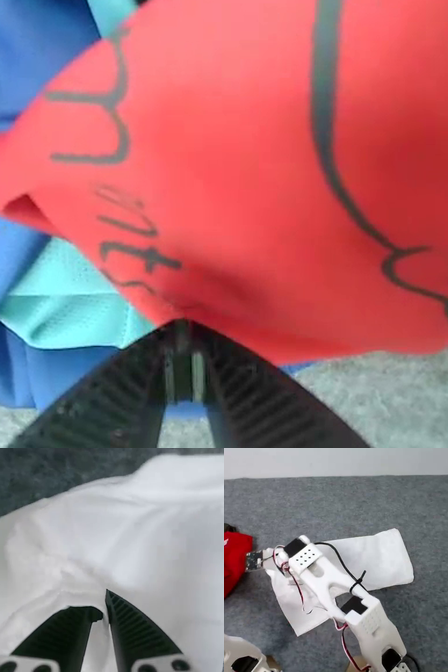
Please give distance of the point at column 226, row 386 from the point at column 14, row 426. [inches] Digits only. 4.9
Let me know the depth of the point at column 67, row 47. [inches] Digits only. 4.4
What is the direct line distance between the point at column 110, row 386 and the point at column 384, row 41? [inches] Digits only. 3.0
